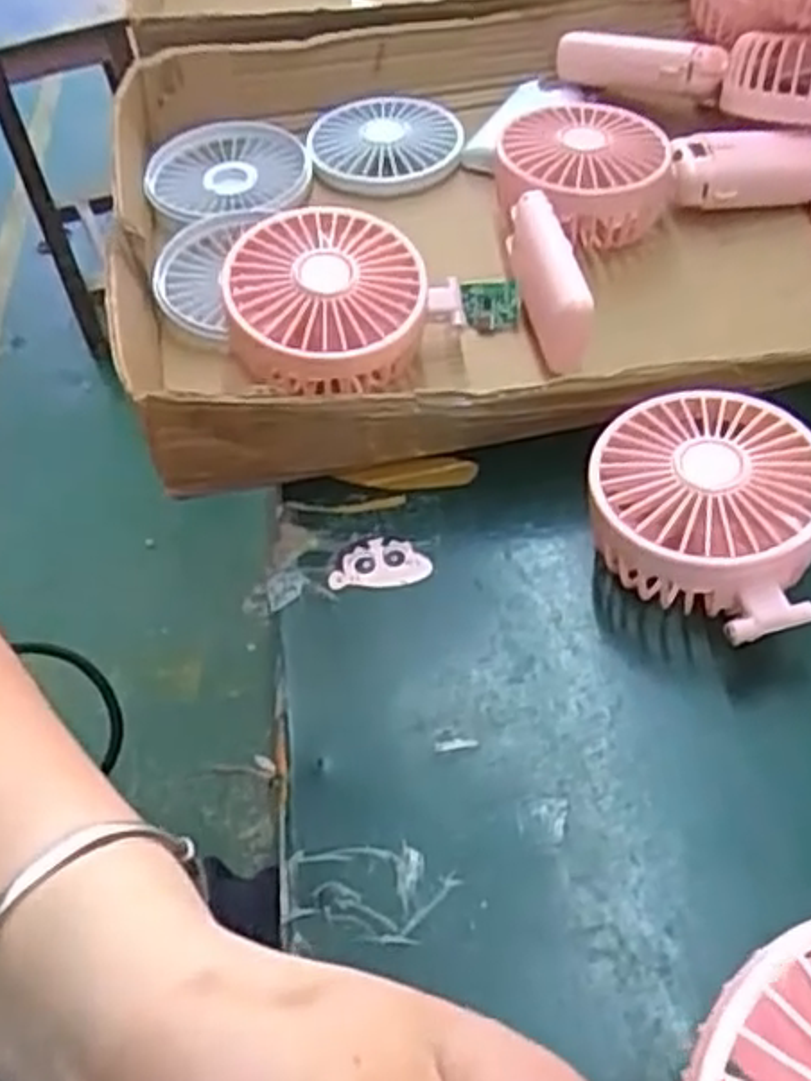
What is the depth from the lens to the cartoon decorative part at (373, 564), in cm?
43.0
